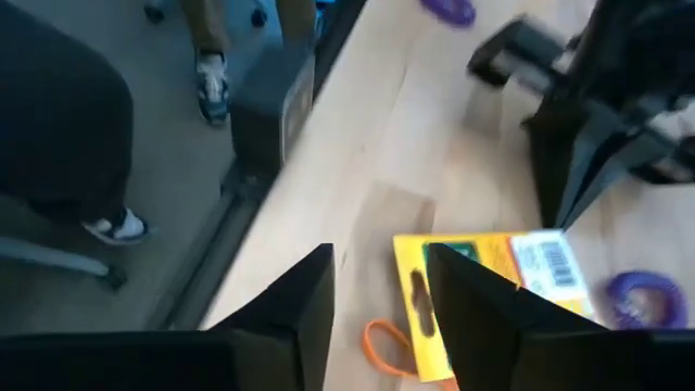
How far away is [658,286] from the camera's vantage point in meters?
0.22

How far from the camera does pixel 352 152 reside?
220 millimetres

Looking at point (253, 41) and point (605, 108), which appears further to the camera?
point (253, 41)

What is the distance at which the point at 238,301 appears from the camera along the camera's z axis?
0.16m

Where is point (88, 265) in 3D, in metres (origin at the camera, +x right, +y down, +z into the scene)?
(-0.666, 0.178, 0.861)

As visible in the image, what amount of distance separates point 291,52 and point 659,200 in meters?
0.30

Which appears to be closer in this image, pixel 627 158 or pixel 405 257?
pixel 405 257

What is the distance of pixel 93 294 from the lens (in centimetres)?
87.3

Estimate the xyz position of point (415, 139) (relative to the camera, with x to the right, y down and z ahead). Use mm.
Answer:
(41, -37, 238)

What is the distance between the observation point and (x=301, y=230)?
0.612 ft

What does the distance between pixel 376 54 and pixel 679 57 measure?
182 mm

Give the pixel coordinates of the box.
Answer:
(498,253)

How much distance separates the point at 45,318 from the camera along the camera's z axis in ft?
2.70

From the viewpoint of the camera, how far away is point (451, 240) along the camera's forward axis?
0.629 feet

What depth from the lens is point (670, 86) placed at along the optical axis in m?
0.20

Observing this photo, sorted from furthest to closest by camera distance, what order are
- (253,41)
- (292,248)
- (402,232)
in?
1. (253,41)
2. (402,232)
3. (292,248)

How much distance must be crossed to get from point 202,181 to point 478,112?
3.253 feet

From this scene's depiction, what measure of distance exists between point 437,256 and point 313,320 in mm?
40
